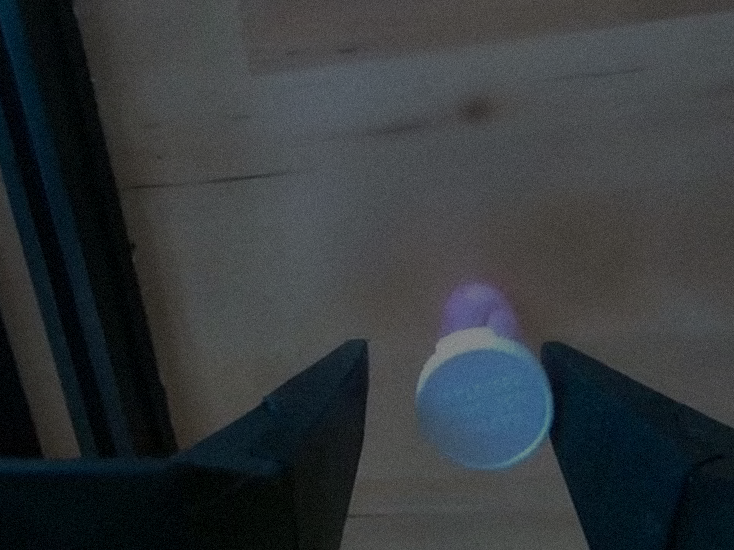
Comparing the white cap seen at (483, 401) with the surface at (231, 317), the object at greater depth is the surface at (231, 317).
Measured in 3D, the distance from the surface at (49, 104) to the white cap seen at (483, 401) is 5.9 inches.
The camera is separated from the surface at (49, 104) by 6.1 inches.
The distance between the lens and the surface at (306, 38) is 5.9 inches.
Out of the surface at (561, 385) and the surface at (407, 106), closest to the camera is the surface at (561, 385).
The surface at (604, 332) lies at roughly 5.8 inches from the camera.
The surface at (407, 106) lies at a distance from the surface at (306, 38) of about 1.4 inches.
